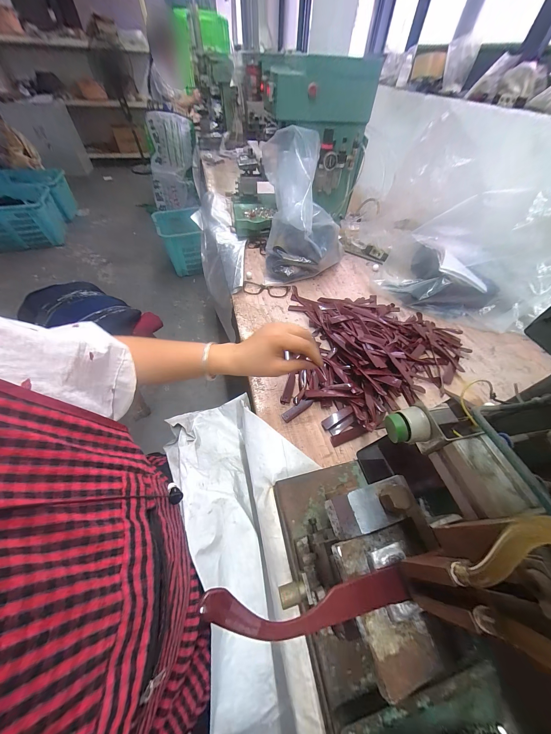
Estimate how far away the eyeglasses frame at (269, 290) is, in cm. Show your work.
Edges: (243, 286), (288, 293)
Real size ≈ 14.9 cm
Apparent size = √((288 - 243)² + (293 - 286)²) = 46 px
Focal length ≈ 230 px
Distance from the camera = focal length × real size / apparent size = 230 × 14.9 / 46 = 74.5 cm
